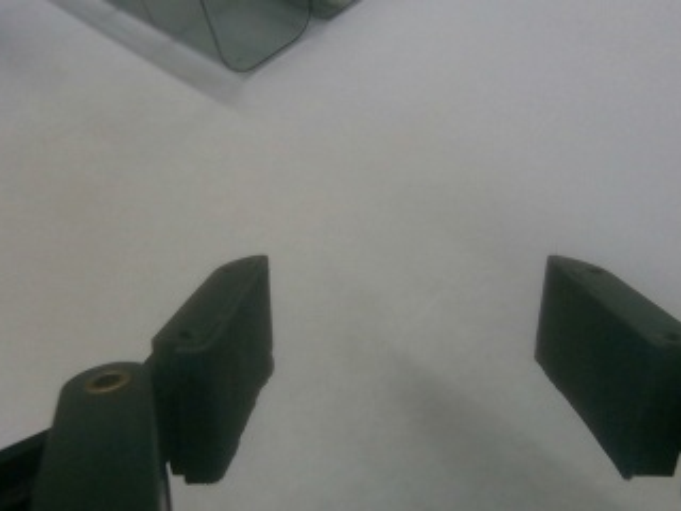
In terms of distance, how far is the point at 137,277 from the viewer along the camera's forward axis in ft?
0.595

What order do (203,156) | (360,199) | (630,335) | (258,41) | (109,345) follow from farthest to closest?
(258,41) > (203,156) > (360,199) > (109,345) > (630,335)

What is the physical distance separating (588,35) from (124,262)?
252mm

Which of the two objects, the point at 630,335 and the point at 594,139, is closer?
the point at 630,335

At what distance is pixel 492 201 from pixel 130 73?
0.663 feet

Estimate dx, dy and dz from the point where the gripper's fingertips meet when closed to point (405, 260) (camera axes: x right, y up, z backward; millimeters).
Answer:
(10, 4, -61)

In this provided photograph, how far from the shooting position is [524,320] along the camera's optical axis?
0.155 metres

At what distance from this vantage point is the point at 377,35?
9.93 inches

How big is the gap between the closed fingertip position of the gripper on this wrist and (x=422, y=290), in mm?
56

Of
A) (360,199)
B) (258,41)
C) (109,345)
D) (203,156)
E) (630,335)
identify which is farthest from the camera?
(258,41)

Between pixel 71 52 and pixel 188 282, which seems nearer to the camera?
pixel 188 282

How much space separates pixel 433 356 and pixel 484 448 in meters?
0.032

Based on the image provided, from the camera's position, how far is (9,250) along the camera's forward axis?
0.642 ft

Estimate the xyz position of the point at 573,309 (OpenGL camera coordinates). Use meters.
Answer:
(0.044, -0.010, -0.084)

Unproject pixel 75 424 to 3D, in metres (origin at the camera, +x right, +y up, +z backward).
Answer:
(-0.033, -0.021, -0.059)

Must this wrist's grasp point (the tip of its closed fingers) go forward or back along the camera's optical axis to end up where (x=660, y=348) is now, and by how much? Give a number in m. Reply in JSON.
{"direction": "back", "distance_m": 0.048}

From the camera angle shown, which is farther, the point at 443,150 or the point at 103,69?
the point at 103,69

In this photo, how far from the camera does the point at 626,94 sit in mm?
209

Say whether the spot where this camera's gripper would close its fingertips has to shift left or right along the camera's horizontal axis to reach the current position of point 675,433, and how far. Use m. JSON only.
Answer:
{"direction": "right", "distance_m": 0.036}

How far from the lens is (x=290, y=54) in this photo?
0.249 m

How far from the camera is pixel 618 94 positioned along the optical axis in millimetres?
210

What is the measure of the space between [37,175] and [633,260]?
0.834ft

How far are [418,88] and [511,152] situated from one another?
0.059m

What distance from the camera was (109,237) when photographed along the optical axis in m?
0.194

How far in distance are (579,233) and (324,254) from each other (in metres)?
0.098

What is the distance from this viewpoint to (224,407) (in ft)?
0.238

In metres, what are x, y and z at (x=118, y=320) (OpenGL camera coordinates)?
(-0.080, -0.024, -0.172)
